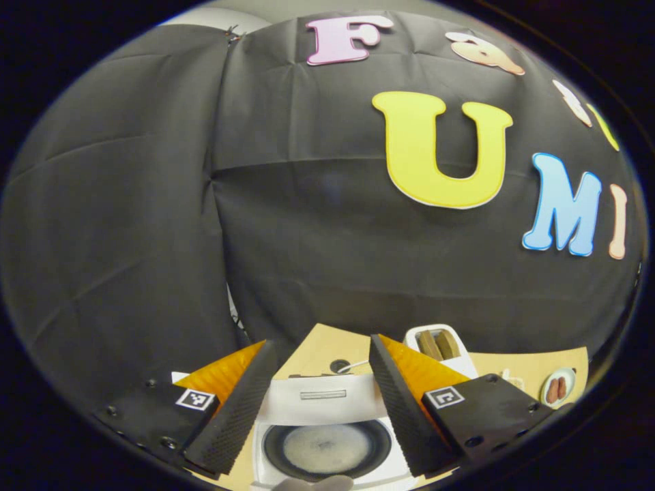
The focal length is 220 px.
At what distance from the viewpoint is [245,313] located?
2.745 feet

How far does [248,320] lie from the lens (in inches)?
33.49

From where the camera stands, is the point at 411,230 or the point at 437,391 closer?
the point at 437,391

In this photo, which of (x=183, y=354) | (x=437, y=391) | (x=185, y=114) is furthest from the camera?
(x=183, y=354)

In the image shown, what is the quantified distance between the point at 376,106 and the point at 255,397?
61.4 cm

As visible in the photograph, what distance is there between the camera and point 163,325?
0.510 meters

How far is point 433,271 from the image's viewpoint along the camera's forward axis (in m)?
0.534

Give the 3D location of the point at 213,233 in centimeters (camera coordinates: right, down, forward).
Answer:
(-39.8, -4.9, 68.5)

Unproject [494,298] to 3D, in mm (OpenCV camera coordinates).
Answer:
(501, 176, 492)

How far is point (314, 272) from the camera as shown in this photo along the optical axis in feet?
2.128

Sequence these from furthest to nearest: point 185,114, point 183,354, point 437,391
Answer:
1. point 183,354
2. point 185,114
3. point 437,391

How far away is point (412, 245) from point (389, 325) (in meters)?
0.307

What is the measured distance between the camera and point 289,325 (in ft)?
2.536

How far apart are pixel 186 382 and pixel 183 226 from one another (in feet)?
2.127

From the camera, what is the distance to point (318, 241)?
60.9cm

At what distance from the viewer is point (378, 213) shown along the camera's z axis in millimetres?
534

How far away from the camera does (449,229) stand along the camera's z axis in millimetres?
484

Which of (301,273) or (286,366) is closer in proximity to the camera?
(286,366)

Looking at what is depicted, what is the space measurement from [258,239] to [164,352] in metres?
0.575

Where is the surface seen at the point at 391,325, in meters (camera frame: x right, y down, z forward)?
(0.205, 0.289, 0.632)

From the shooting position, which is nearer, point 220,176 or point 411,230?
point 411,230

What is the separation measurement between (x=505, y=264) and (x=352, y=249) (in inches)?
17.73

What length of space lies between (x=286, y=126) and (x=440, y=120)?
0.412 meters
